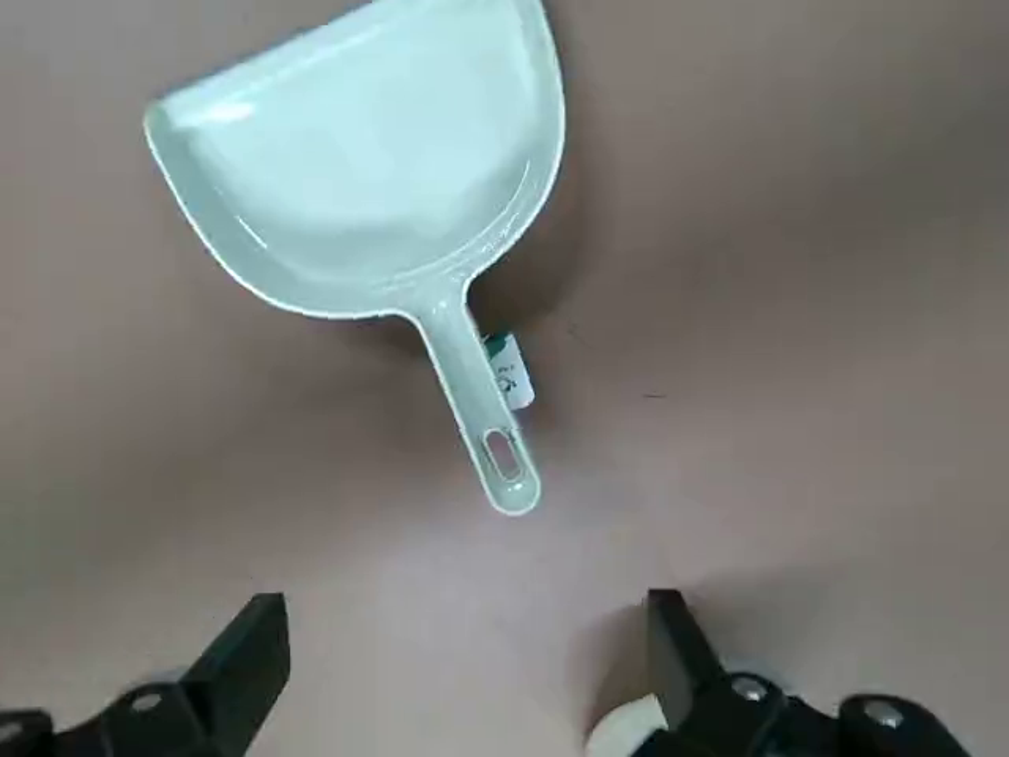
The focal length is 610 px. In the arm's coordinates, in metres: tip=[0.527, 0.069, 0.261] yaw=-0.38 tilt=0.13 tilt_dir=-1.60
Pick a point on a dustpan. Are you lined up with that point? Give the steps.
Dustpan: pixel (355, 169)
Where the gripper would land: (476, 399)
Gap right in the picture ≈ -0.070 m
Gap up in the picture ≈ 0.128 m
Picture right, in the arm's axes = (cos(yaw), sin(yaw)) = (cos(-0.38), sin(-0.38)) = (0.929, -0.371)
Picture up, in the arm's axes = (-sin(yaw), cos(yaw)) = (0.371, 0.929)
Move = gap right × picture right + gap up × picture up = -0.070 × (0.929, -0.371) + 0.128 × (0.371, 0.929) = (-0.018, 0.145) m
Target = tip + move = (0.527, 0.069) + (-0.018, 0.145) = (0.509, 0.214) m
Distance to move = √((-0.018)² + 0.145²) = 0.146 m
Lined up (within 0.02 m)? 0.146 ≥ 0.02, so no
